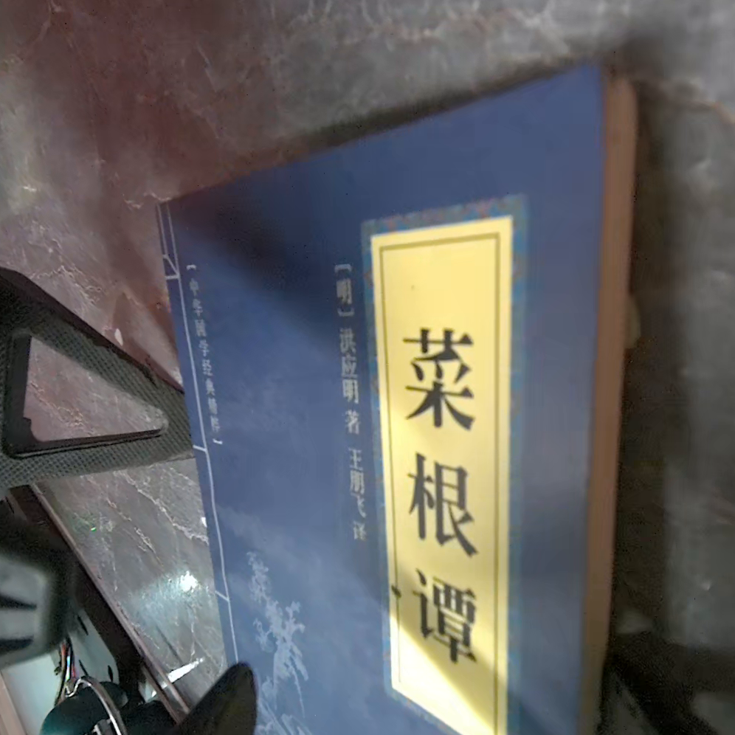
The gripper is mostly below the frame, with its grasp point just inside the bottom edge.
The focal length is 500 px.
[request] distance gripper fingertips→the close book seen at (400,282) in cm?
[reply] 7.3 cm
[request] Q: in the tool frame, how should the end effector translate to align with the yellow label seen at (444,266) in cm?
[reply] 0.3 cm right, 7.2 cm up
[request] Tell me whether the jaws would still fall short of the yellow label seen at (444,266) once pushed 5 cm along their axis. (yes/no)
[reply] No
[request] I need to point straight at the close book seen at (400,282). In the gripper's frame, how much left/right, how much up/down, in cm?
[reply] 0.4 cm left, 6.8 cm up
